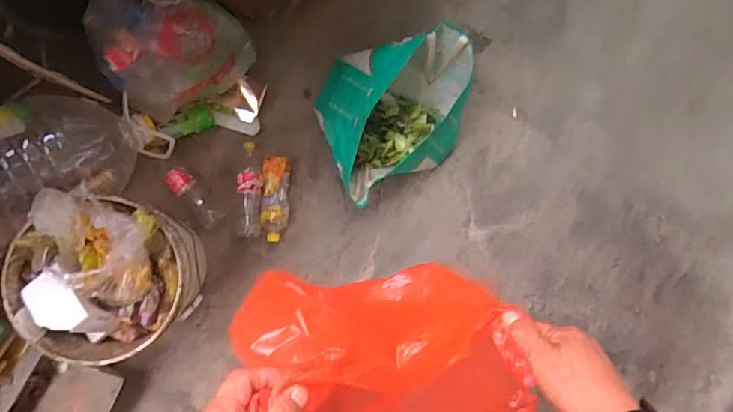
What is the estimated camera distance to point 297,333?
48.4cm

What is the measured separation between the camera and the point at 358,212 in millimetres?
1283

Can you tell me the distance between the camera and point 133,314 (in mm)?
910

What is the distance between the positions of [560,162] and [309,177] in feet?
2.361

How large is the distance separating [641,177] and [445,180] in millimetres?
610

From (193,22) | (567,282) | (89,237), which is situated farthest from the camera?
(567,282)

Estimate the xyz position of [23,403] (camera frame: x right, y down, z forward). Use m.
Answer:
(-0.788, 0.454, 1.097)

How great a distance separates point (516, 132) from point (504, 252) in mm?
343

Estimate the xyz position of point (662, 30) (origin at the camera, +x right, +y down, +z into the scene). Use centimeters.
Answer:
(89.8, -53.4, 144.9)

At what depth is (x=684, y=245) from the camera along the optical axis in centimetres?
141.4

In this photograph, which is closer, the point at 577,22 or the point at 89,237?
the point at 89,237

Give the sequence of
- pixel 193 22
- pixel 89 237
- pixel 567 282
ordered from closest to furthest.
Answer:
pixel 89 237 < pixel 193 22 < pixel 567 282

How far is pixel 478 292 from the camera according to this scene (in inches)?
24.90

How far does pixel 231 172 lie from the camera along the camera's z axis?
1.250 meters

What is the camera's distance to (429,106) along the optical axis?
1291 millimetres

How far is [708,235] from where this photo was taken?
4.651 ft

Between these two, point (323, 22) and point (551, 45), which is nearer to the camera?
point (323, 22)

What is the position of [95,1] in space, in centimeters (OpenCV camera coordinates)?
(-55.6, -41.9, 98.0)

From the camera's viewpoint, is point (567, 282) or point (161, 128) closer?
point (161, 128)

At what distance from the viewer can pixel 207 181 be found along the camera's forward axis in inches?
48.98

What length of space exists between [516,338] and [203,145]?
98.6cm

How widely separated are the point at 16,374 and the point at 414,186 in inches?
40.55

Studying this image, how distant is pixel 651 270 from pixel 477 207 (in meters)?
0.554
